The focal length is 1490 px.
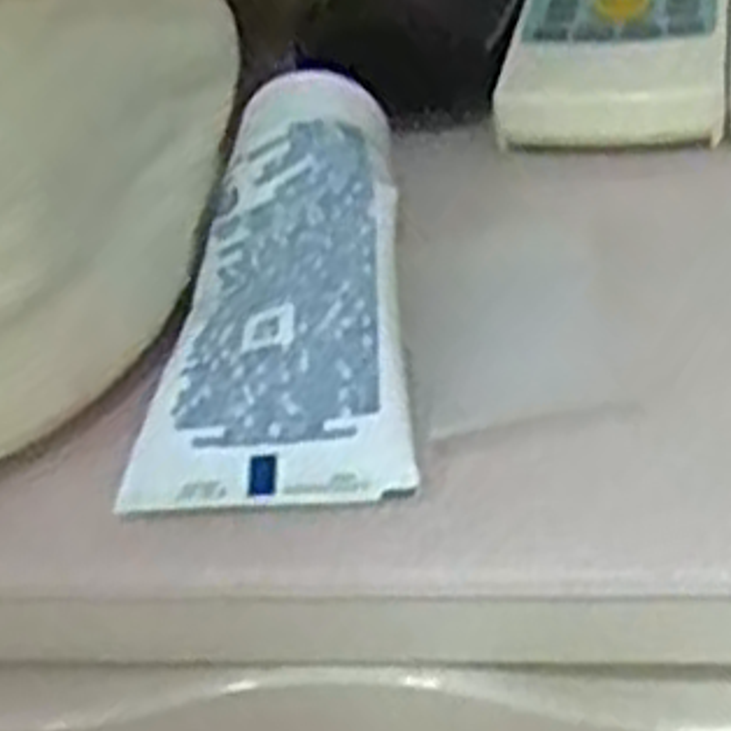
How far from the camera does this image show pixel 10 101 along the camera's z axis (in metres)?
0.27

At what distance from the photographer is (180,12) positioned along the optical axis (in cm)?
30.8

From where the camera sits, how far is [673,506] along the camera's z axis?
10.26 inches

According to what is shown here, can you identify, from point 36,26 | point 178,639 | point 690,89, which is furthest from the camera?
point 690,89

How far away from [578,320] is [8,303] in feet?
0.35

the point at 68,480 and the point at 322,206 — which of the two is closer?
the point at 68,480

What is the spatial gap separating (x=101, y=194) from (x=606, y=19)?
0.512 ft

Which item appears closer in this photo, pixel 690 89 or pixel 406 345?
pixel 406 345

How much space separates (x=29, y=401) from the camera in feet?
0.91

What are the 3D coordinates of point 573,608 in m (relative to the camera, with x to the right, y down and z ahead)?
(0.034, 0.040, 0.242)

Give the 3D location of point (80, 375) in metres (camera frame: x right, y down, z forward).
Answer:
(-0.055, 0.002, 0.289)

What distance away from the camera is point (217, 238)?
316 millimetres

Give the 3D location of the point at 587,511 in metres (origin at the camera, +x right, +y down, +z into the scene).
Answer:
(0.039, 0.025, 0.257)

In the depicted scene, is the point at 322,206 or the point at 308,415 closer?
the point at 308,415

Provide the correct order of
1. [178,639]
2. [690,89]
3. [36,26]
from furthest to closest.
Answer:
[690,89], [36,26], [178,639]

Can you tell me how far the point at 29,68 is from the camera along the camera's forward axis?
0.906 feet

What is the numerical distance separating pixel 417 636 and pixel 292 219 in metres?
0.09

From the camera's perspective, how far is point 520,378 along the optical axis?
0.28 metres

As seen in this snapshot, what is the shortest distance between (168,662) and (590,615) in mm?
75

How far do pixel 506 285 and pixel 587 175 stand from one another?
5.7cm

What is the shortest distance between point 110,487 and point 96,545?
1.2 cm

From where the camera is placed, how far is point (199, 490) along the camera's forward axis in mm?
265

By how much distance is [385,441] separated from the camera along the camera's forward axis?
26.7 cm
